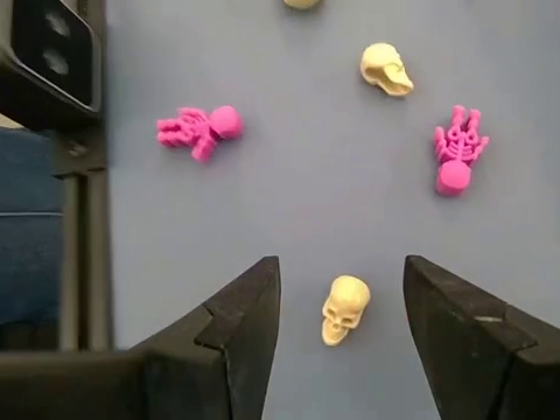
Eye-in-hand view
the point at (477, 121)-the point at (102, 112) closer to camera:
point at (477, 121)
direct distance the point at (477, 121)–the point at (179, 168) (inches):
4.9
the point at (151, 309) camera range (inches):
6.1
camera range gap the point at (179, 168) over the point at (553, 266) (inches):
1.4
